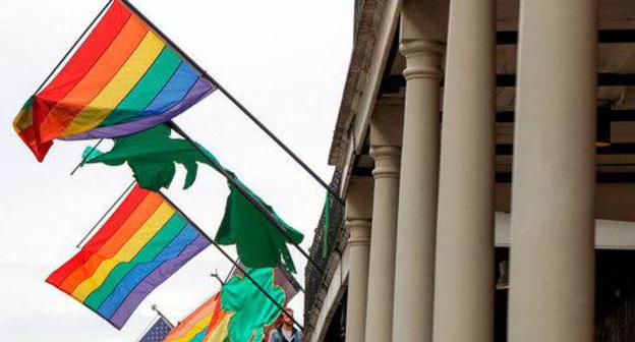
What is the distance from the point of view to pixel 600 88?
18297 mm

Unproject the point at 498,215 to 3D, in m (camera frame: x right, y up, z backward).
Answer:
(1.85, -0.45, -21.17)

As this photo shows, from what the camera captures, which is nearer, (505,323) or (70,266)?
(505,323)

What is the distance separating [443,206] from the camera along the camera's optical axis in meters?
12.0

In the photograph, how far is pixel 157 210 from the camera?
33250 mm

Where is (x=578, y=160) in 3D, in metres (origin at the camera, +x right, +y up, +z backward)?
(1.09, 0.04, -8.60)

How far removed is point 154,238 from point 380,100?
14.6 metres

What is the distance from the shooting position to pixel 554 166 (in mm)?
8617

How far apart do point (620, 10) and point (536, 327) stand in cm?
718

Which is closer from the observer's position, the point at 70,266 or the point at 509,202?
the point at 509,202

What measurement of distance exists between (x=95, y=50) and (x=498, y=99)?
19.8ft

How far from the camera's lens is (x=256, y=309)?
127 ft

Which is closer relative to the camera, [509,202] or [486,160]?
[486,160]

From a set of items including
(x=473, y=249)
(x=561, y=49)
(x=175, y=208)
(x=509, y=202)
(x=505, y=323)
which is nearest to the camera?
(x=561, y=49)

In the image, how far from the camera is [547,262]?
28.3 feet

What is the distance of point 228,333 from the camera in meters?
38.6

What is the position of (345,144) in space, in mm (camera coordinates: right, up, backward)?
(325, 313, -23953)

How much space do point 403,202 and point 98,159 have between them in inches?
398

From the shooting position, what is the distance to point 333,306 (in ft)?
102

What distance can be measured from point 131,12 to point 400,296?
29.8 ft

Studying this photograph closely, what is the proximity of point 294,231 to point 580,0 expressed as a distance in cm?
1815

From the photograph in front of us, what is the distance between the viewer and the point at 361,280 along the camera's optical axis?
2355 centimetres

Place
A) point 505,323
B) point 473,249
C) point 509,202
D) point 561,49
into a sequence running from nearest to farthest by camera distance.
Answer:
point 561,49, point 473,249, point 509,202, point 505,323
